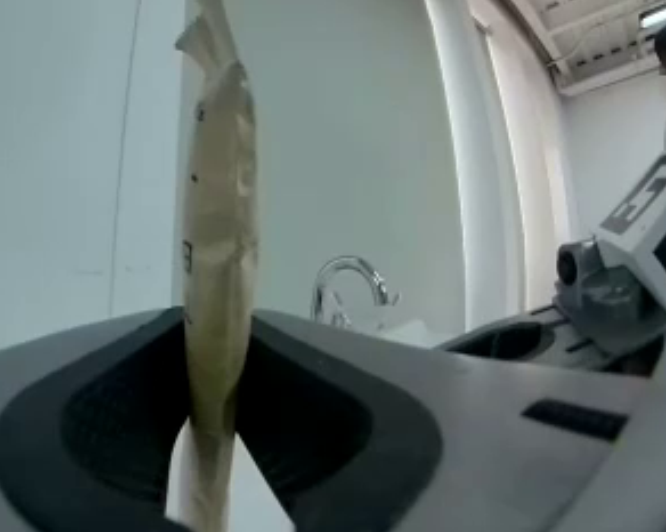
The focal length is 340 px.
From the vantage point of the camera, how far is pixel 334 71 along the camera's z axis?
41.27 inches

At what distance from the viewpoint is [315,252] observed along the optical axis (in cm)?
101.2

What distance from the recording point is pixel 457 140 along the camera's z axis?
1752 mm

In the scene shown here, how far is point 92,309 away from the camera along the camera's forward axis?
0.432 m

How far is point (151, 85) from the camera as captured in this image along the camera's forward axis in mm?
453

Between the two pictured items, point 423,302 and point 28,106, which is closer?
point 28,106

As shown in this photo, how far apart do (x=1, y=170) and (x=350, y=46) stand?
1183 mm

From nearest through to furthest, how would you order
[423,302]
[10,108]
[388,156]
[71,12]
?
[10,108] → [71,12] → [388,156] → [423,302]

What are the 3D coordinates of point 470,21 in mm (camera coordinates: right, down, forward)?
(891, -1280, 1696)

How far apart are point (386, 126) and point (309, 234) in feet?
1.884

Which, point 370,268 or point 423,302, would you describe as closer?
point 370,268

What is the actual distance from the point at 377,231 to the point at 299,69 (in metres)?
0.595

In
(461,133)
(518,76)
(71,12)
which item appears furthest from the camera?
(518,76)

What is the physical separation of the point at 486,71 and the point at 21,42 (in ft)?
6.960

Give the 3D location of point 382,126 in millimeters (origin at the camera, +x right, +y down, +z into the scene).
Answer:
(201, -495, 1245)

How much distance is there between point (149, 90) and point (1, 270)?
0.367 m

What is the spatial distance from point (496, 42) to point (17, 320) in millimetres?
3206

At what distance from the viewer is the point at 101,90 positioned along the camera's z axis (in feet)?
1.292

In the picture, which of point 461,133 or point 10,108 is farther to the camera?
point 461,133

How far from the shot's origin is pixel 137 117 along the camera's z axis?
17.51 inches

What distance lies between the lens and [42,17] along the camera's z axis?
0.979ft

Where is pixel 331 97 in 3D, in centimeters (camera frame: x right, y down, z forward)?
(2.1, -53.0, 104.1)

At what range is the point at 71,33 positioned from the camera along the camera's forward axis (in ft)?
1.115
